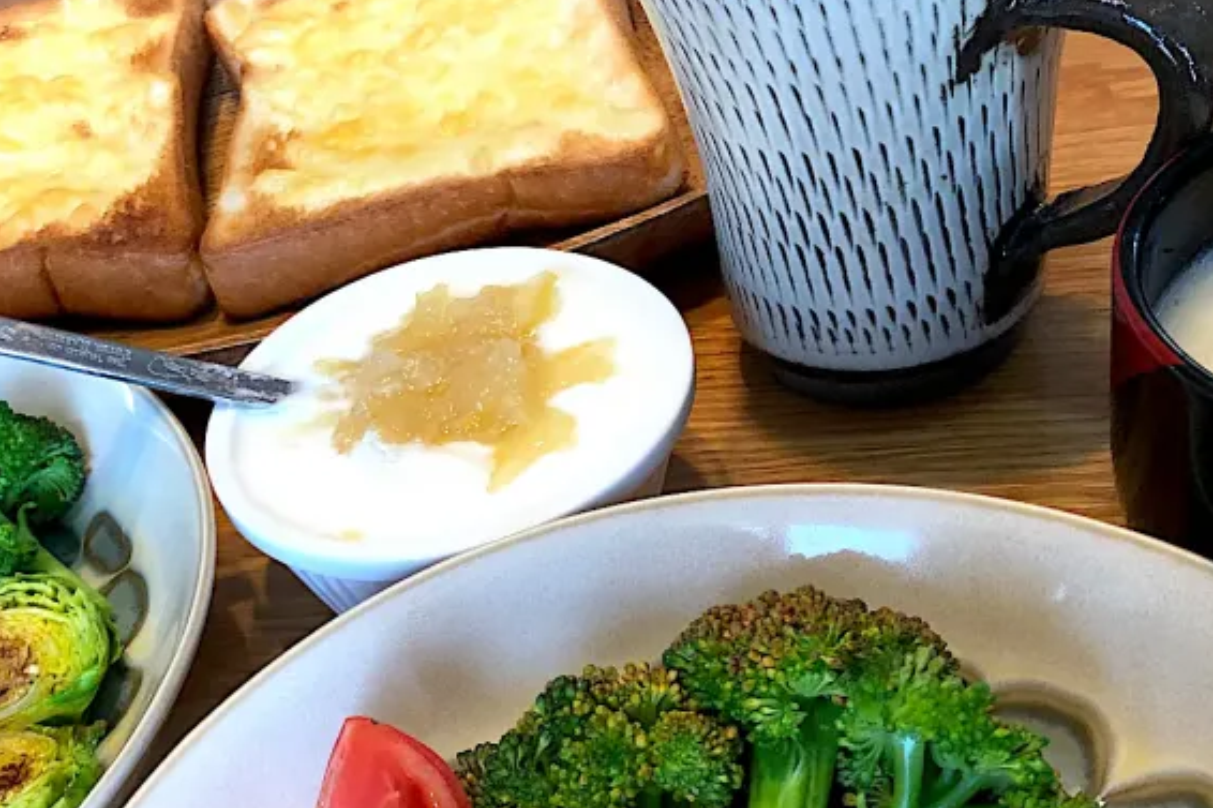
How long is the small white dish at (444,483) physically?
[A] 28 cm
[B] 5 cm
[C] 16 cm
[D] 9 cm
[D] 9 cm
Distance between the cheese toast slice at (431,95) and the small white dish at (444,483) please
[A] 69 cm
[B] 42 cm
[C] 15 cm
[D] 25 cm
[C] 15 cm
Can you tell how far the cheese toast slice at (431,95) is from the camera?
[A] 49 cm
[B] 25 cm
[A] 49 cm
